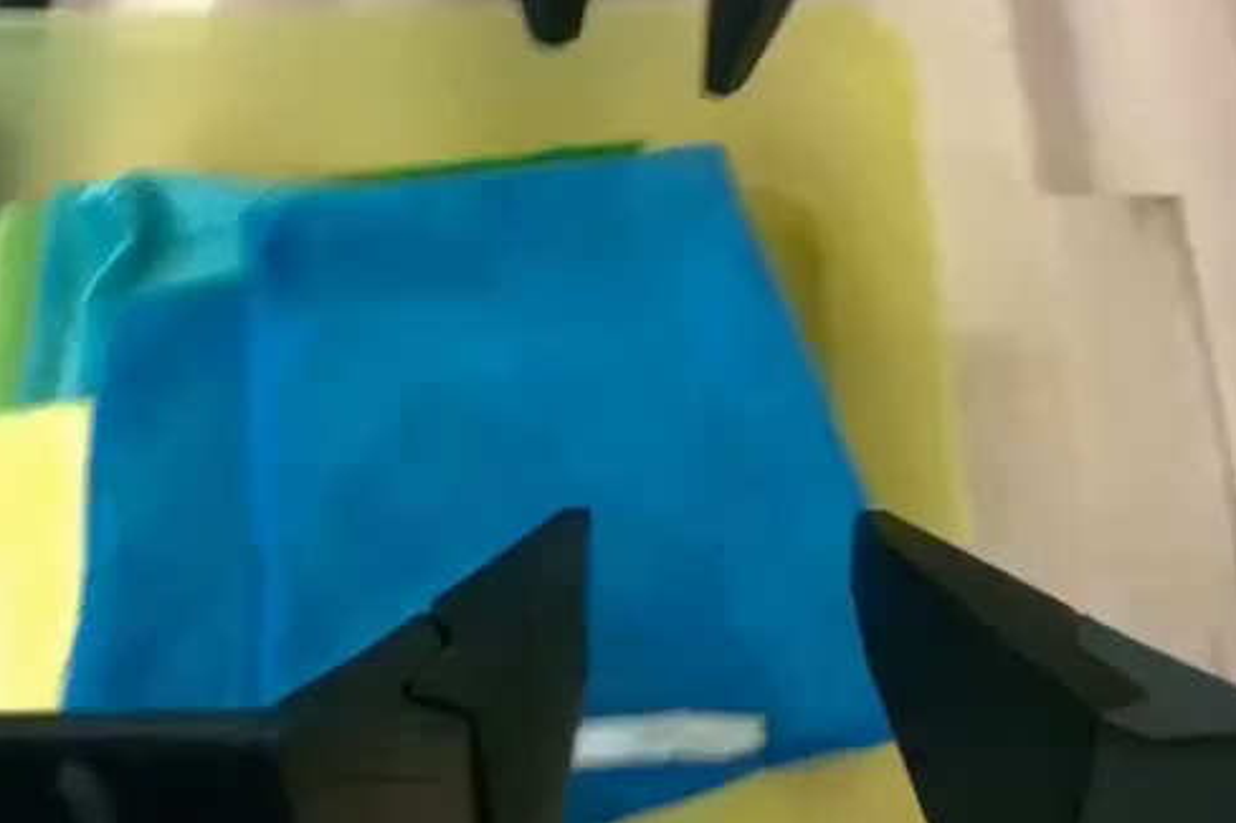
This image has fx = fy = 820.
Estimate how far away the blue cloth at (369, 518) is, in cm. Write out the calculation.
True span ≈ 15.5 cm
Edge pixels: (91, 549), (849, 467)
Apparent span = √((849 - 91)² + (549 - 467)²) = 762 px
Distance = focal length · true span / apparent span = 820 · 15.5 / 762 = 16.7 cm
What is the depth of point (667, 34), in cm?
26.3
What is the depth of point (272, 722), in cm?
3.5
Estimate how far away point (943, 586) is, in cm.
8.0
